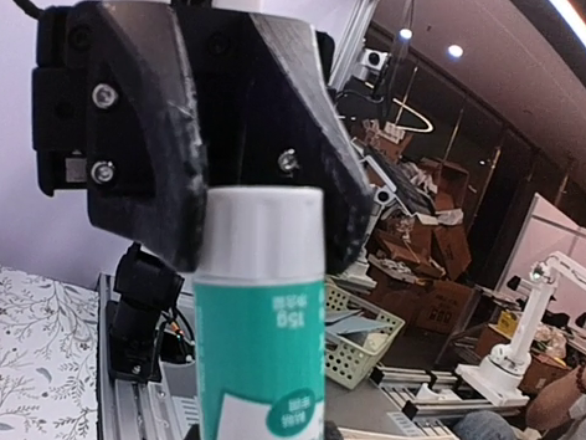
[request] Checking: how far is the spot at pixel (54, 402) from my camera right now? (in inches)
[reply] I'd estimate 14.7 inches.
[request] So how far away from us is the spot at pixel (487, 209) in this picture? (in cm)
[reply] Around 475.8 centimetres.
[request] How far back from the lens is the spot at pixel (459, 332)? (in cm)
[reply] It's roughly 323.2 centimetres from the lens.
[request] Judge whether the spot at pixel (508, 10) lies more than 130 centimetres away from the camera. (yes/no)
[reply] yes
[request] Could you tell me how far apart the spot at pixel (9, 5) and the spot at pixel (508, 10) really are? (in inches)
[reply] 134.4 inches or so.
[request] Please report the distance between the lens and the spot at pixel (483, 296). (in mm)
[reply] 3208 millimetres.
